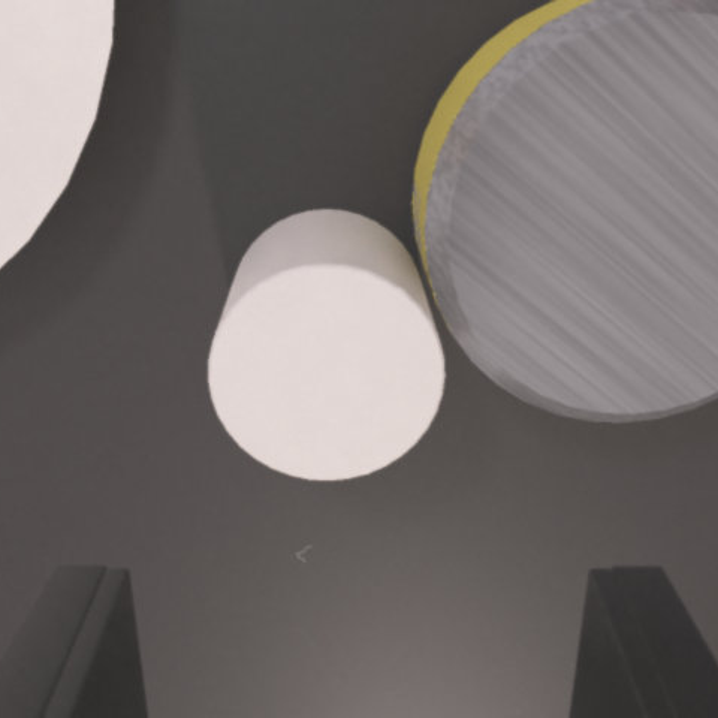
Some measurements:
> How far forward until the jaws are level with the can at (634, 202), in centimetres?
8.6 cm
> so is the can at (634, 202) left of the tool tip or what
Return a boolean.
False
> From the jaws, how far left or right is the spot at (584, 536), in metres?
Right 0.059 m
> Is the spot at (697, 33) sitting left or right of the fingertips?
Right
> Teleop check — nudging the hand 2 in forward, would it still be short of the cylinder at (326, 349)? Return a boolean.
True
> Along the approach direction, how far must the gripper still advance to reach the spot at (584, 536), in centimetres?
11.8 cm
